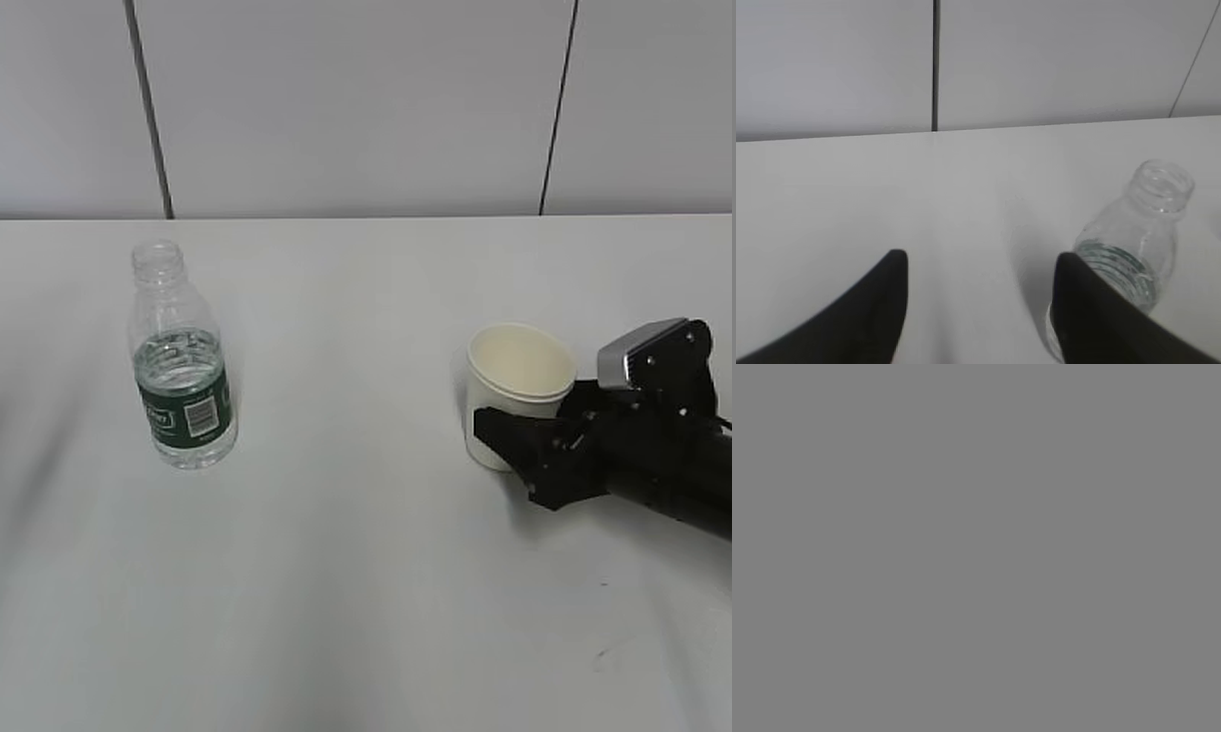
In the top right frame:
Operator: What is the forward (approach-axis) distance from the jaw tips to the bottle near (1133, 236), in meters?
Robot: about 0.08m
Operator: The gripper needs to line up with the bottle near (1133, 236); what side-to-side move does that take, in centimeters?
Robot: right 8cm
